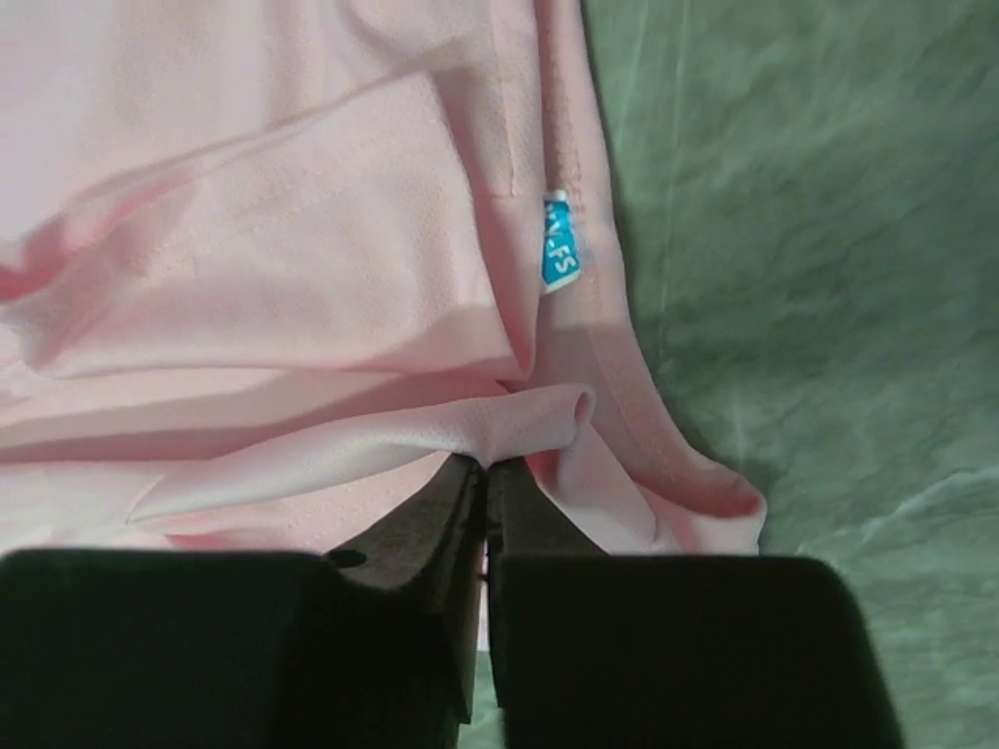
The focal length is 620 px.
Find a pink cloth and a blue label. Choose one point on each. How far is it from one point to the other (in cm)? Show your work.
Pink cloth: pixel (272, 222), depth: about 16.8 cm
Blue label: pixel (559, 264), depth: about 15.8 cm
Offset in the image plane: about 7.9 cm
Depth offset = 16.8 - 15.8 = 1.0 cm
Distance = sqrt(offset in the image plane^2 + depth offset^2) = sqrt(7.9^2 + 1.0^2) = 8.0 cm
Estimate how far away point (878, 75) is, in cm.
13.3
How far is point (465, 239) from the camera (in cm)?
15.6
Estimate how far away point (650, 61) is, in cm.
14.2
